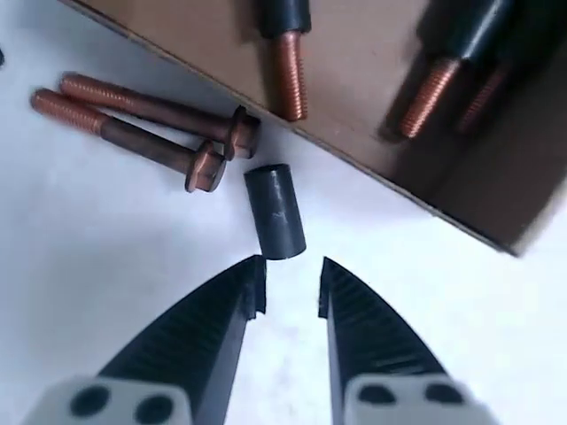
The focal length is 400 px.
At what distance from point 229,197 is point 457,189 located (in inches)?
3.44

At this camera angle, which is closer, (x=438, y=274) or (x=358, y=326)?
(x=358, y=326)

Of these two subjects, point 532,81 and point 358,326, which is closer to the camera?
point 358,326

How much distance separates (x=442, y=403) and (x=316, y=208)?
0.10m

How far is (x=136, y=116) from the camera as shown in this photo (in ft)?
0.49

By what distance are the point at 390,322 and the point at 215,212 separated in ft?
0.29

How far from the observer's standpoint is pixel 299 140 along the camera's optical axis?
0.16 m

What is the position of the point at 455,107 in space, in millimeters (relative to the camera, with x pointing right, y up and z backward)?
(62, 40, -151)

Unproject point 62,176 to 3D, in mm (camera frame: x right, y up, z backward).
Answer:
(-91, 14, -160)

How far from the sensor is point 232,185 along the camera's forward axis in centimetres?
16.1

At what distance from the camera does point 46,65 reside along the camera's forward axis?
0.15 m

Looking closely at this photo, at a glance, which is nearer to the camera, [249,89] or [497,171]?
[497,171]

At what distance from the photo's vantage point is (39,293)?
171 millimetres

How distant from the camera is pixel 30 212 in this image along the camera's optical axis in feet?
0.54

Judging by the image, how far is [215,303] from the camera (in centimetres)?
10.8

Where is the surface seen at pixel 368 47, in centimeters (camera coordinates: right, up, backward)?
(2.8, 6.1, -14.7)

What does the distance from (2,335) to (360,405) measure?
0.18 meters

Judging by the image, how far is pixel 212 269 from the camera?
0.555 feet

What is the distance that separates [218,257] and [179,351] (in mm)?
80

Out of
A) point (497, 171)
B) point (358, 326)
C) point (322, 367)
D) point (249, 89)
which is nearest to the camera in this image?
point (358, 326)

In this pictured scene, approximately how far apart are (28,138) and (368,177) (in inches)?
5.31

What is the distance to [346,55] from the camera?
0.15 metres

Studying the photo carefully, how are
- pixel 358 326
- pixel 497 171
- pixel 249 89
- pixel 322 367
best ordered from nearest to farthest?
1. pixel 358 326
2. pixel 497 171
3. pixel 249 89
4. pixel 322 367
